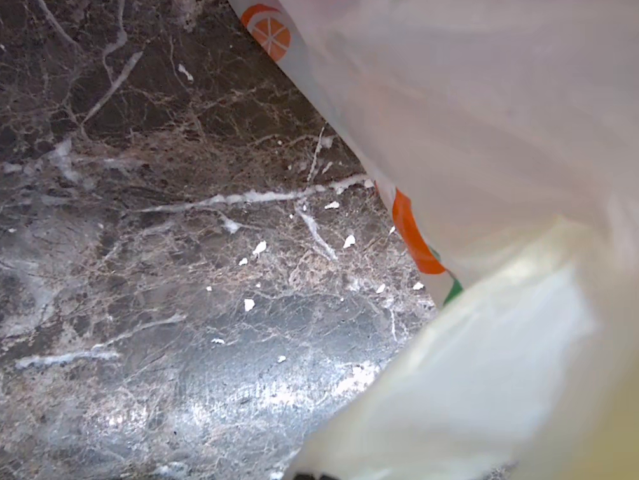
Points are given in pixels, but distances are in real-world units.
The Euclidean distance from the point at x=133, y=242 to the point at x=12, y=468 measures 0.12 m.
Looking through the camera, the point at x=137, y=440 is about 0.23 m away.
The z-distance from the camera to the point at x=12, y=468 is 0.21 m.
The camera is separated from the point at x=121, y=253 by 0.22 m.
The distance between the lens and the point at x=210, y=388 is 0.24 m.
